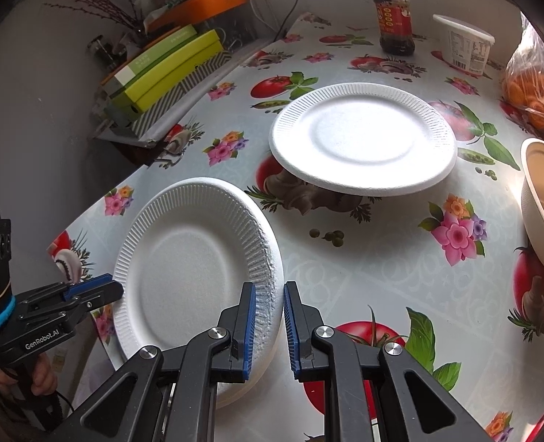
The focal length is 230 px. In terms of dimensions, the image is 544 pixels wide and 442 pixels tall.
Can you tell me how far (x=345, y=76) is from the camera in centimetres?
25.7

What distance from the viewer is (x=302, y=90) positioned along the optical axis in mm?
265

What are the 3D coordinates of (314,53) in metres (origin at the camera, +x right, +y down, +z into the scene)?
(0.082, -0.319, 0.333)

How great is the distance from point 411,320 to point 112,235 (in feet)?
1.12

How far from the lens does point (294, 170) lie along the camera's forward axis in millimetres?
165

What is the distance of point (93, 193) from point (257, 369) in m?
1.17

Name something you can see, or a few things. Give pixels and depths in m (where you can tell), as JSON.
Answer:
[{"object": "sauce jar", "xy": [394, 23]}, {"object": "table", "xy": [394, 260], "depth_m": 0.133}]

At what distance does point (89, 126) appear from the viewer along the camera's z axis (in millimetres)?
703

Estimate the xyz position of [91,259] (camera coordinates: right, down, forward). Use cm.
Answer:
(-25.0, 5.1, 23.2)

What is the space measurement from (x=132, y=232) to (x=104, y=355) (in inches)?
6.10

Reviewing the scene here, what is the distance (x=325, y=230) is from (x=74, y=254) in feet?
1.05

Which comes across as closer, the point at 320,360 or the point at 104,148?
the point at 320,360

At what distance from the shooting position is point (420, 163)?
14.5 cm

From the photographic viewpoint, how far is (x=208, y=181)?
16.2 centimetres

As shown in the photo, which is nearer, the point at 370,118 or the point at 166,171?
the point at 370,118

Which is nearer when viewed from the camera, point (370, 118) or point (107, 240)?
point (370, 118)

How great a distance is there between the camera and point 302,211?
0.573 feet

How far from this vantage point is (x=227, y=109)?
0.30 m
